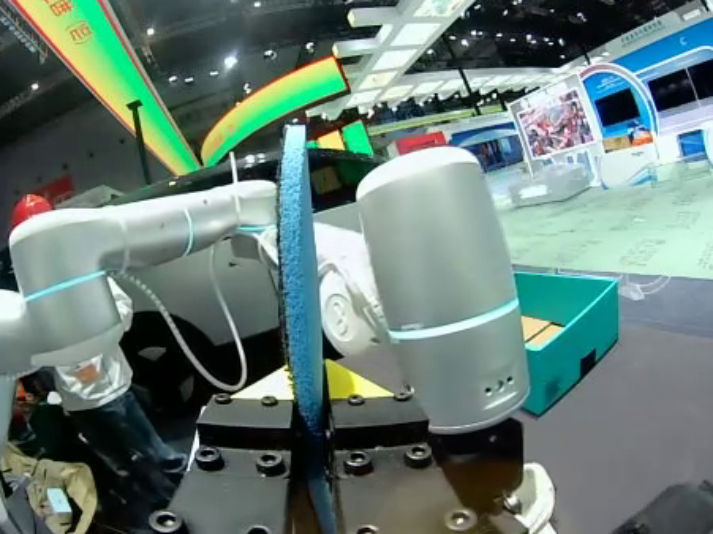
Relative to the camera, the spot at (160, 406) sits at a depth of 96.6 inches.
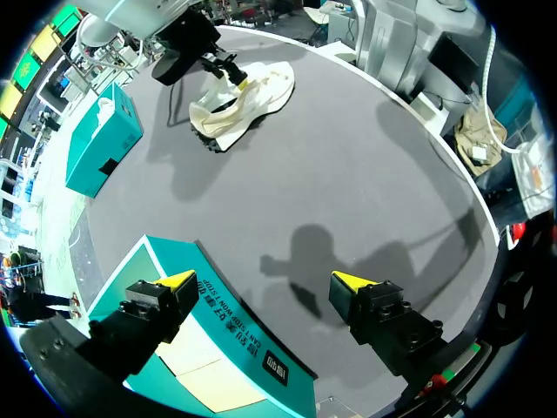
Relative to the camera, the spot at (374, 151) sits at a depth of 13.2 inches.
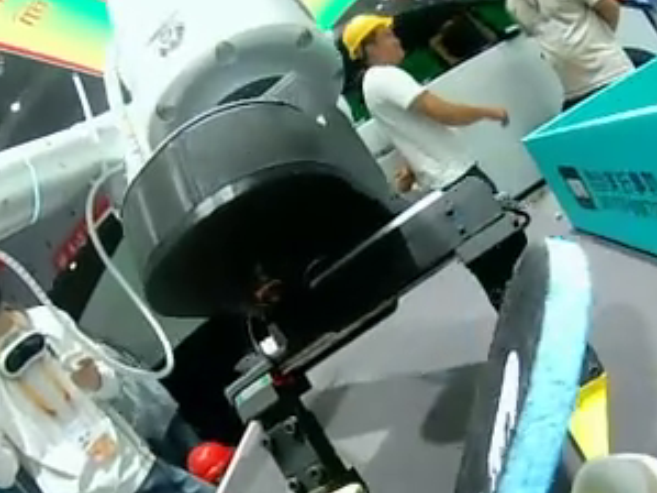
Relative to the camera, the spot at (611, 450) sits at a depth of 8.2 inches.
